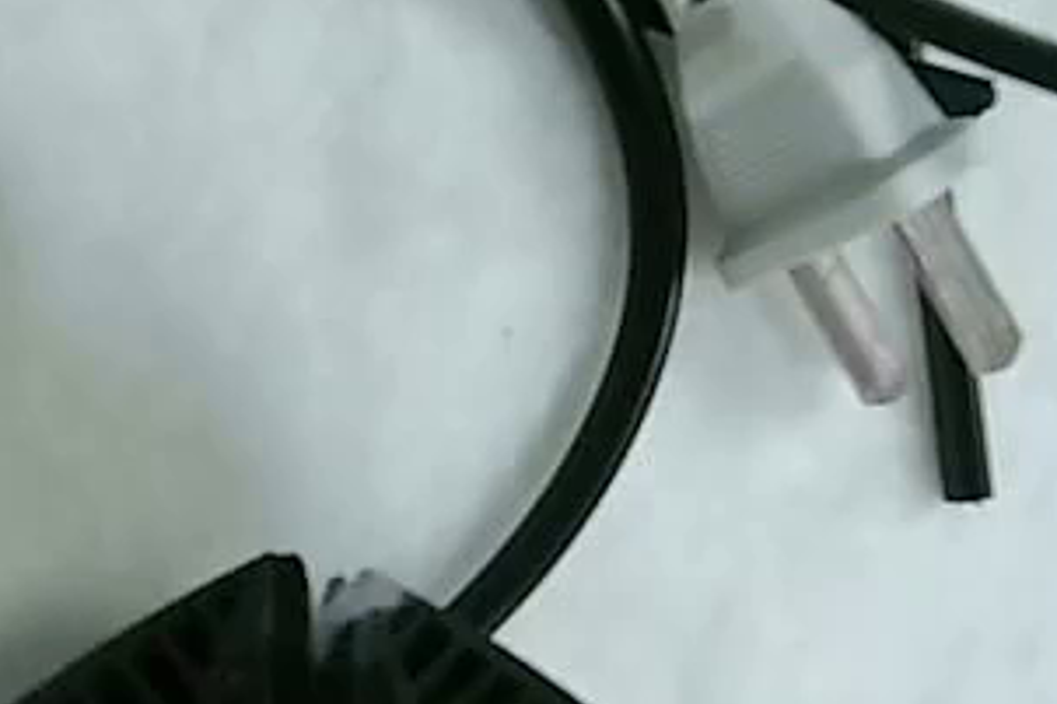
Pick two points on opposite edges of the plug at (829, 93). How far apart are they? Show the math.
Real span ≈ 1.8 cm
Endpoints: (690, 134), (912, 70)
Apparent span = √((912 − 690)² + (134 − 70)²) = 231 px
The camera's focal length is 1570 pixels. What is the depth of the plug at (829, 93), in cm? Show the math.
Distance from the camera = focal length × real span / apparent span = 1570 × 1.8 / 231 = 12.2 cm
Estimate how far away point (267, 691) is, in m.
0.119
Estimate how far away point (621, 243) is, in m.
0.143
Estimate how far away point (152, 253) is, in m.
0.135
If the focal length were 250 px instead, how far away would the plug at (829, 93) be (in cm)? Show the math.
Distance from the camera = focal length × real span / apparent span = 250 × 1.8 / 231 = 1.9 cm
